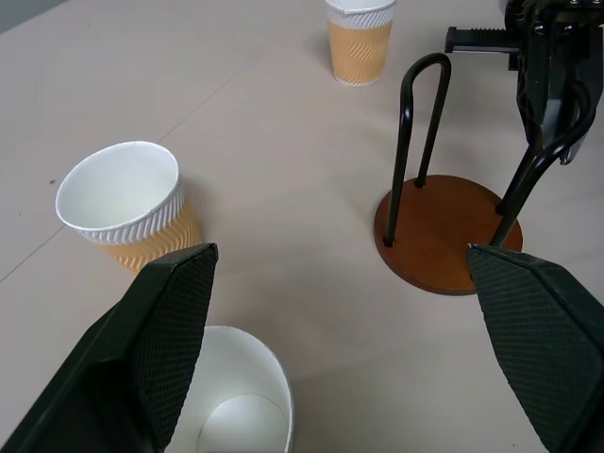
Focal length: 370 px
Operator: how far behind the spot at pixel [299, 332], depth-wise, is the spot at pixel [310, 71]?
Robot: ~0.180 m.
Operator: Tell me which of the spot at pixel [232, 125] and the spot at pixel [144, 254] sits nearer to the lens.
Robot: The spot at pixel [144, 254].
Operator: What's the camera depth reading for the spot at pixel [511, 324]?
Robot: ~0.083 m.
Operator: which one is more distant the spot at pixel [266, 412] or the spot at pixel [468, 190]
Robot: The spot at pixel [468, 190].
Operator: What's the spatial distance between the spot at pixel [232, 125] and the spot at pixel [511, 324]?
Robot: ~0.346 m.
